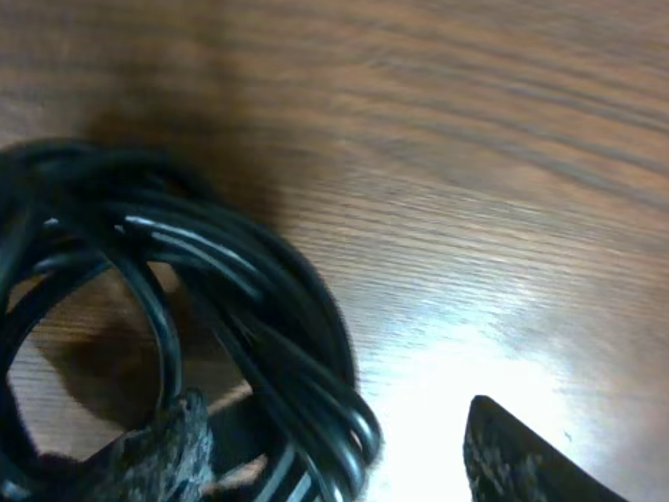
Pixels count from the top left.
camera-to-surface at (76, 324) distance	123 millimetres
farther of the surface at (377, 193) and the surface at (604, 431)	The surface at (604, 431)
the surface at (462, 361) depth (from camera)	150 millimetres
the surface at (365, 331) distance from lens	140 millimetres
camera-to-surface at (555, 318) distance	153 millimetres
